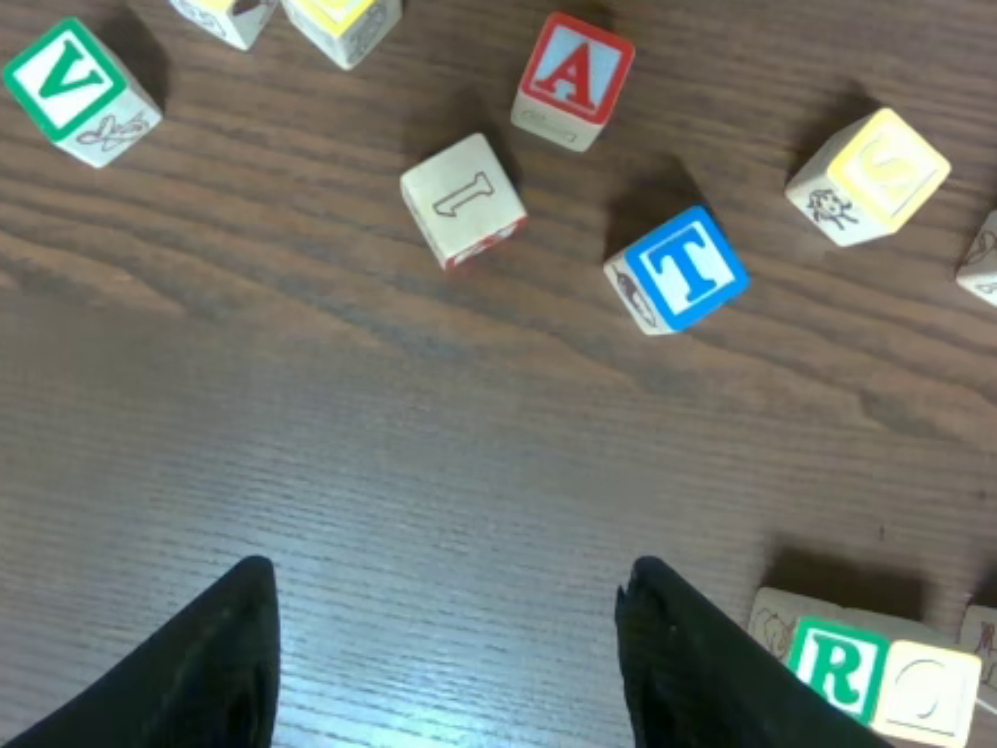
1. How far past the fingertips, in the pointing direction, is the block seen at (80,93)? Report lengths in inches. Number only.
6.5
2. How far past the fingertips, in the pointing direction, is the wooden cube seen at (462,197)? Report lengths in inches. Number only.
6.0
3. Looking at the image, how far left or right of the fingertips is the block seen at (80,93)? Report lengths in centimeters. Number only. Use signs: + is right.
-11.3
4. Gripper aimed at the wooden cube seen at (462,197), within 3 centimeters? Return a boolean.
True
